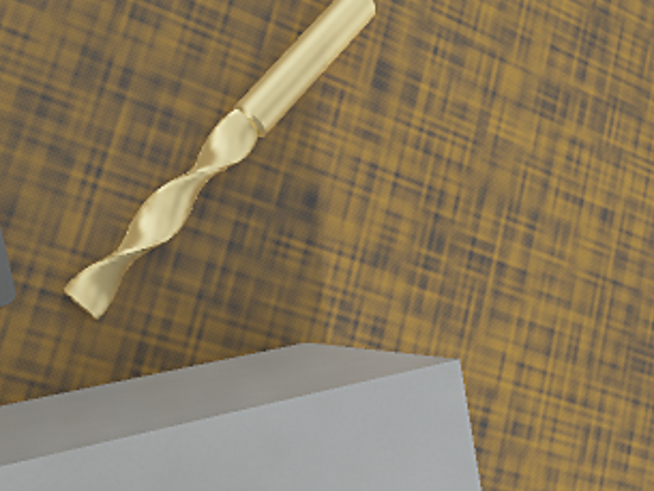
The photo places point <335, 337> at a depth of 10.4 in.
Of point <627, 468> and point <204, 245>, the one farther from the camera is point <627, 468>.
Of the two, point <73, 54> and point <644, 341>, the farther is point <644, 341>.
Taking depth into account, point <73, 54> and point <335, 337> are 4.5 in apart.
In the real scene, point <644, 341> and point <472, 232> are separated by 3.2 in, point to point.
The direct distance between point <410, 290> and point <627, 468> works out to 4.1 in.
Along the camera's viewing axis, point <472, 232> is 11.4 in out.
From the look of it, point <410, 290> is 10.9 in from the camera.
